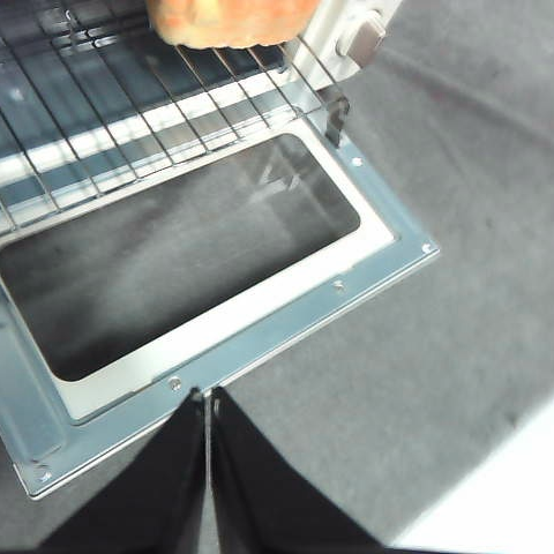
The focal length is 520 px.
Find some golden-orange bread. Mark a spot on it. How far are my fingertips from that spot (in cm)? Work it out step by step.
Where the fingertips would meet: pixel (212, 403), depth ≈ 12.3 cm
Golden-orange bread: pixel (195, 23), depth ≈ 30.1 cm
Forward = object depth - fingertip depth = 30.1 - 12.3 = 17.8 cm
Right of the fingertips ≈ -0.8 cm
Down from the fingertips ≈ -17.5 cm
Distance = √(forward² + right² + down²) = √(17.8² + (-0.8)² + (-17.5)²) = 25.0 cm
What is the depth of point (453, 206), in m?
0.434
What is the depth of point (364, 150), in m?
0.437
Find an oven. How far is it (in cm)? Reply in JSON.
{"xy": [128, 212], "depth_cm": 35.8}
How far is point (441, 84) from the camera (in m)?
0.495
